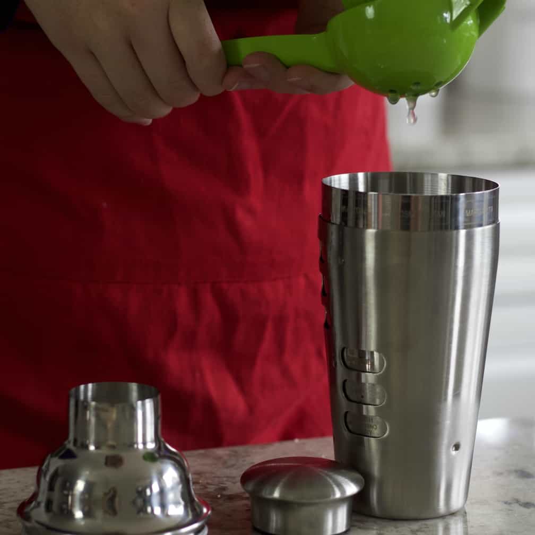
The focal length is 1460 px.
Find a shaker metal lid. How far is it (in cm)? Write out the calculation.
Location: (302, 480)
Endpoints: (242, 478), (362, 481)
Apparent size = √((362 - 242)² + (481 - 478)²) = 120 px
Physical size ≈ 5.9 cm
Depth = focal length · physical size / apparent size = 1460 · 5.9 / 120 = 71.8 cm
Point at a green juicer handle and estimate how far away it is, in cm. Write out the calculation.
Location: (285, 50)
Endpoints: (223, 46), (332, 55)
Apparent size = √((332 - 223)² + (55 - 46)²) = 109 px
Physical size ≈ 6.0 cm
Depth = focal length · physical size / apparent size = 1460 · 6.0 / 109 = 80.4 cm
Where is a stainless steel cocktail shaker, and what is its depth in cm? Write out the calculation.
Location: (407, 330)
Endpoints: (407, 173), (407, 518)
Apparent size = 518 - 173 = 345 px
Physical size ≈ 17.2 cm
Depth = focal length · physical size / apparent size = 1460 · 17.2 / 345 = 72.8 cm
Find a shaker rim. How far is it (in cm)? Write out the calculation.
Location: (424, 193)
Endpoints: (321, 182), (498, 187)
Apparent size = √((498 - 321)² + (187 - 182)²) = 177 px
Physical size ≈ 9.3 cm
Depth = focal length · physical size / apparent size = 1460 · 9.3 / 177 = 76.7 cm
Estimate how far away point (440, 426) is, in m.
0.733
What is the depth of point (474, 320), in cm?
72.9
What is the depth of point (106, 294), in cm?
95.7
